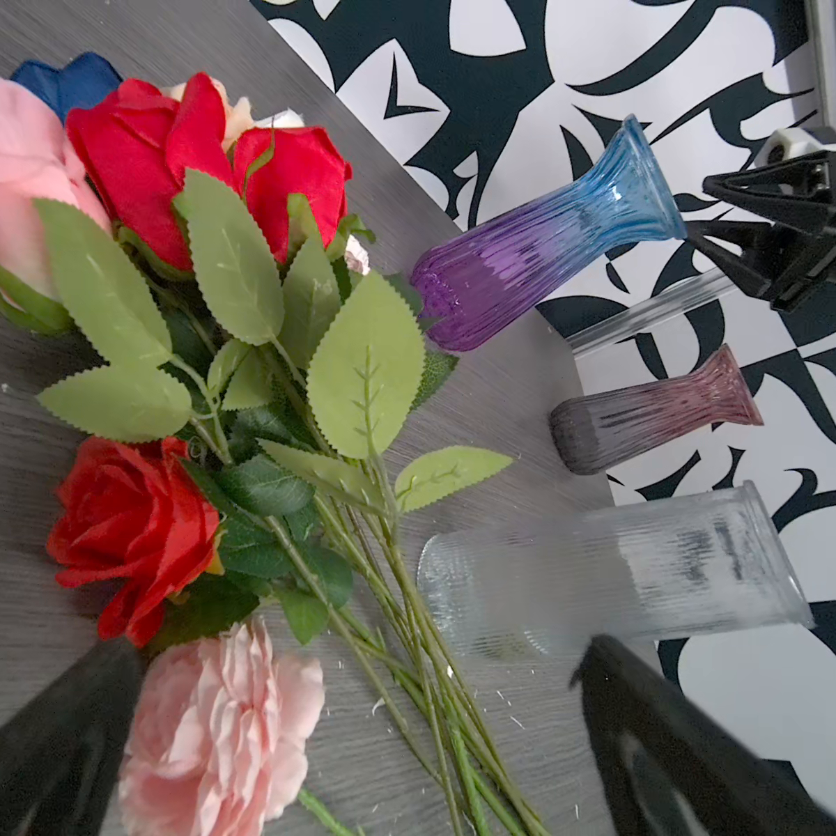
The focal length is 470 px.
Operator: From the red rose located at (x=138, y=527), is the gripper toward the left or right edge of the image? Answer in JSON.
Robot: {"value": "right"}
Operator: Does a leftward translation of the gripper move it toward the fluffy pink bloom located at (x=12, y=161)? Answer in JSON.
Robot: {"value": true}
Operator: For reaching the red rose, does the fluffy pink bloom go up or down in the picture? Answer in JSON.
Robot: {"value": "down"}
